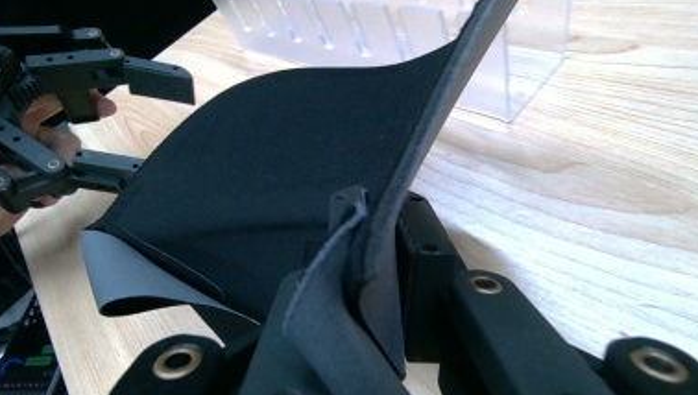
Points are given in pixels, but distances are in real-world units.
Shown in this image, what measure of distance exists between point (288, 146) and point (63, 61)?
13.5 cm

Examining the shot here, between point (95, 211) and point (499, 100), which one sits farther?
point (95, 211)

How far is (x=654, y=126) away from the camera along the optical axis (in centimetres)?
20.7

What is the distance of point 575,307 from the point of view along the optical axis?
6.64 inches

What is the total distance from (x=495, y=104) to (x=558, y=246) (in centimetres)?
9.2

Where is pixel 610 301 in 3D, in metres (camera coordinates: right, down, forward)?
(0.108, 0.043, 0.166)

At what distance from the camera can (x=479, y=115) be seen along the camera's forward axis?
0.252m

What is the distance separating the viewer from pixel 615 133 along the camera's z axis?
21.2cm

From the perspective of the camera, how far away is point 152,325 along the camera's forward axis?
0.236 meters

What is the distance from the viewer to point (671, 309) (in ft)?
0.516

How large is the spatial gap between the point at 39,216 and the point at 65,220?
0.134ft

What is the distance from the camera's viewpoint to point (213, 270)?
174mm

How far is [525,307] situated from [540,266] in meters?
0.129

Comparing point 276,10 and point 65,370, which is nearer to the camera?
point 65,370

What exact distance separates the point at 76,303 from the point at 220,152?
17.0 centimetres

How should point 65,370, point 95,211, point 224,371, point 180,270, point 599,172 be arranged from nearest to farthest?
point 224,371
point 180,270
point 599,172
point 65,370
point 95,211

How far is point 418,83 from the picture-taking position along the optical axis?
0.590ft

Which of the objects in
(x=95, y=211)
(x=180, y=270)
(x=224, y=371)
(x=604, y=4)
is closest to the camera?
(x=224, y=371)

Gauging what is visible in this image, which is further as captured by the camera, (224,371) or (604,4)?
(604,4)

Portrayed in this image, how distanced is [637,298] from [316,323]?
0.162 m

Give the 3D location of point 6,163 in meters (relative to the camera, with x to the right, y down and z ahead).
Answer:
(-0.172, -0.017, 0.198)

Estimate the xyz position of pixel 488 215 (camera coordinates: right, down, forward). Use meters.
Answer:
(0.072, 0.009, 0.208)

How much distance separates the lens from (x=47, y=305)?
277 mm
